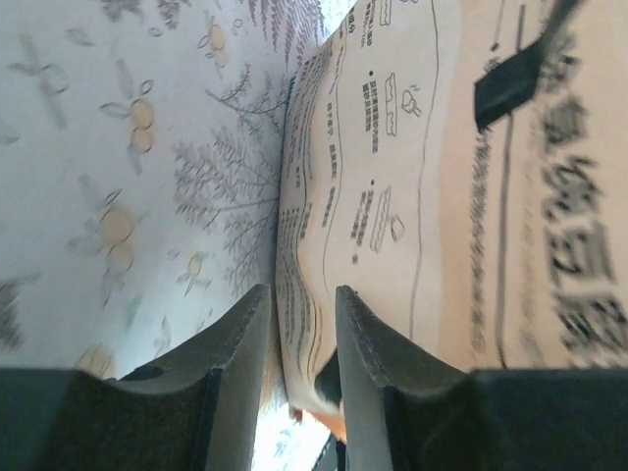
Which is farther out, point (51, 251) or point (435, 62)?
Point (435, 62)

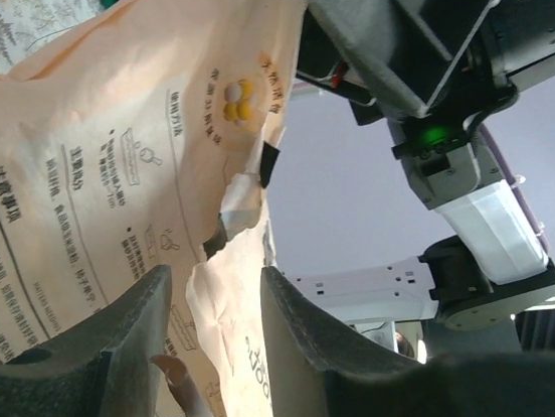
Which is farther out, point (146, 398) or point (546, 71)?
Point (546, 71)

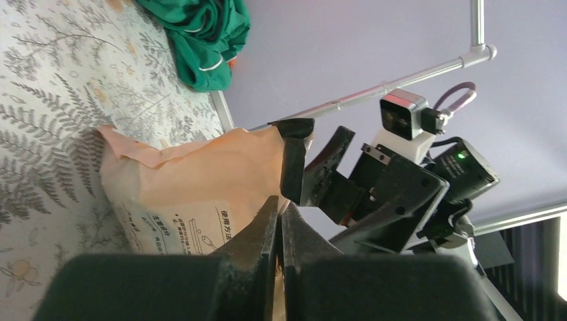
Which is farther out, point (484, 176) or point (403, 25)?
Point (403, 25)

